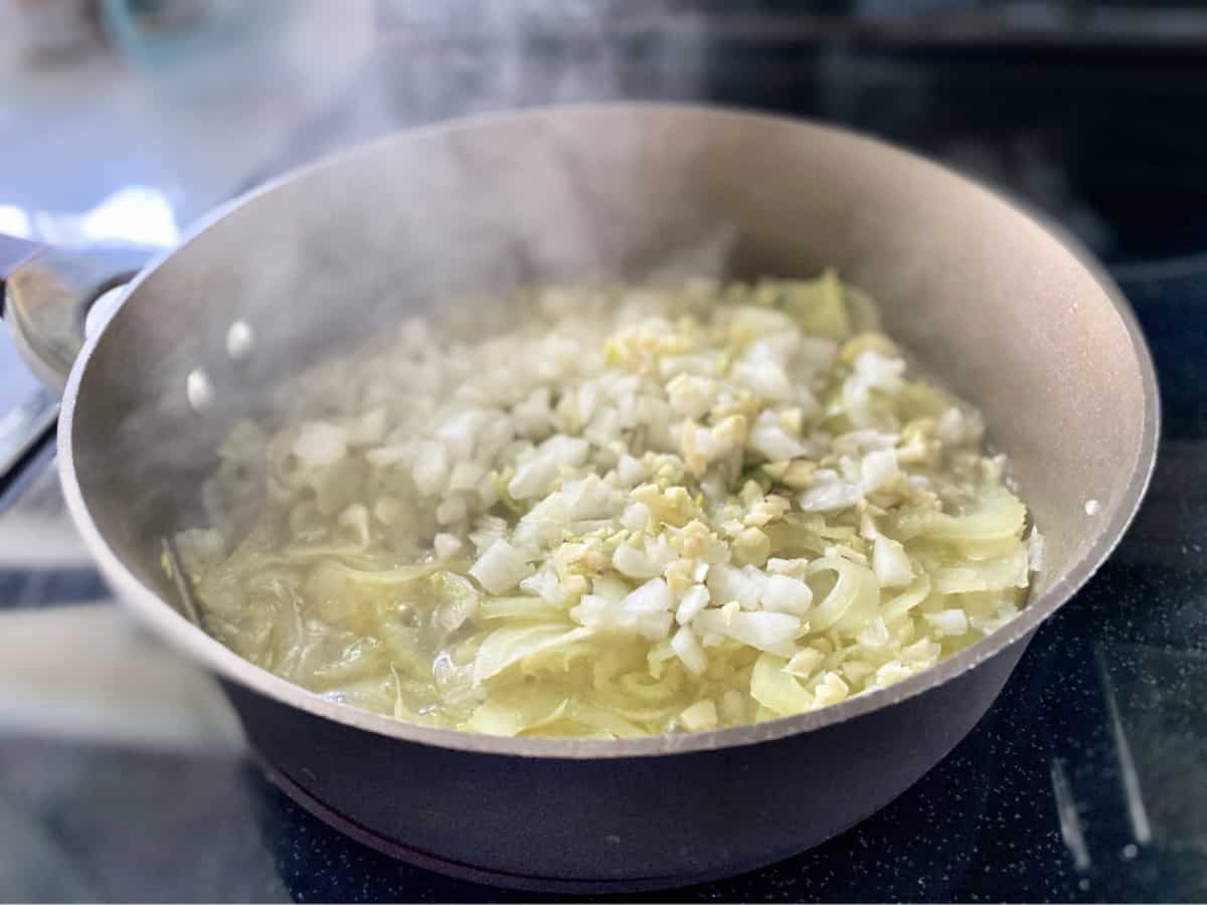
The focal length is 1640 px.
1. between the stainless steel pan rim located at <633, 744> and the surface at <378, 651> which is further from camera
the surface at <378, 651>
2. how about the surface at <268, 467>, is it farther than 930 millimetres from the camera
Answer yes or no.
no
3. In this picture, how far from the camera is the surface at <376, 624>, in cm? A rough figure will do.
about 52 centimetres
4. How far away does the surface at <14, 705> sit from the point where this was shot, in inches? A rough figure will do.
about 21 inches
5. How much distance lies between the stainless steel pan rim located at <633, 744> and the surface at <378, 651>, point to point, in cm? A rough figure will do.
about 14 centimetres
